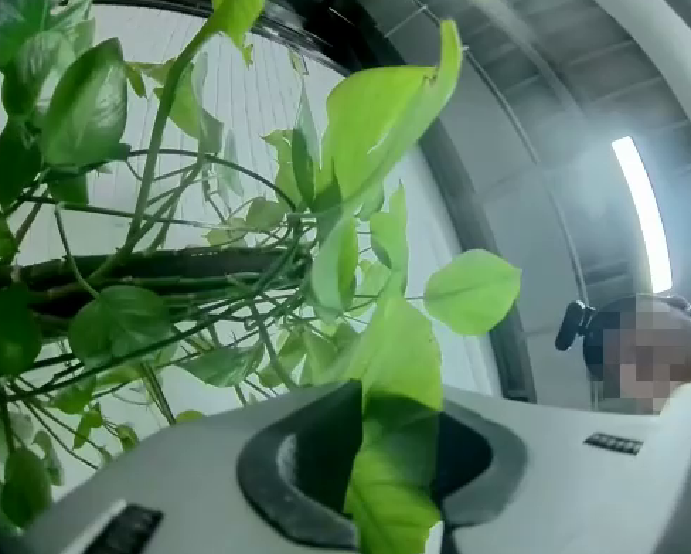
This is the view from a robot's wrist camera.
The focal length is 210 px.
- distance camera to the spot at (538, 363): 1.5 m
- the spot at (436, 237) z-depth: 1.6 m
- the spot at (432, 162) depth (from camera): 2.1 m
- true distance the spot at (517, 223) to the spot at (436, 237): 0.8 m
